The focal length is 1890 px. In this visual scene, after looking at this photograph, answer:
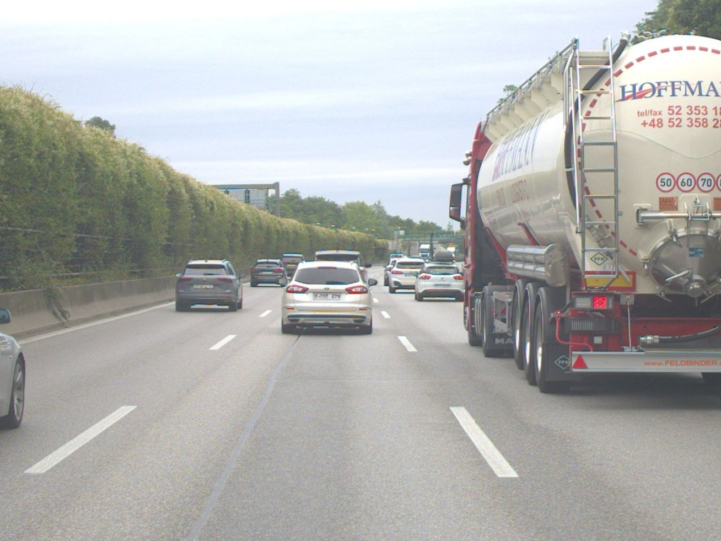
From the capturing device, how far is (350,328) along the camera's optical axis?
3667 cm

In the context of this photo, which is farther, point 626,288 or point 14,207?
point 14,207

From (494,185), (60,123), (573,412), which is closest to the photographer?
(573,412)

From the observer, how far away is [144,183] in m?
58.4

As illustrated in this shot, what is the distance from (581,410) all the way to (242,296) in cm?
3324

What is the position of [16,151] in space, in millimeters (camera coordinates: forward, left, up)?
(36152, 6571, 2261)

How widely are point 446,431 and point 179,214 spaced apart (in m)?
50.3

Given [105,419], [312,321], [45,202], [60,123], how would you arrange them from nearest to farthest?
[105,419], [312,321], [45,202], [60,123]

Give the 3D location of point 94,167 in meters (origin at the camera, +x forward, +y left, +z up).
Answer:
(46.65, 6.57, 2.52)

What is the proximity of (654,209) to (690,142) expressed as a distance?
712mm

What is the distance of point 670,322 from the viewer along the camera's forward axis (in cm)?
2110

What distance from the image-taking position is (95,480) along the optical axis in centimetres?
1277

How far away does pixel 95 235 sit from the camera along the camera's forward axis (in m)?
46.8

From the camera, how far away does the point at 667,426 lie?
57.2 feet

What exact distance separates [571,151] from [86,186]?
89.4 ft

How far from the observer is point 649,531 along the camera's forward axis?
10567mm

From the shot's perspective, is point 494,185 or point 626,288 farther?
point 494,185

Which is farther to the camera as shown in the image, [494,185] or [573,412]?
[494,185]

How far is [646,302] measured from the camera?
66.9 feet

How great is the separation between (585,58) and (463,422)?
3786 millimetres

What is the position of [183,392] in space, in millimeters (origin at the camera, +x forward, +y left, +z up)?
(20925, 1957, -1350)

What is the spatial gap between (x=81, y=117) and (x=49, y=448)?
3088 cm

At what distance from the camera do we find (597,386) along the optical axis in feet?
63.9
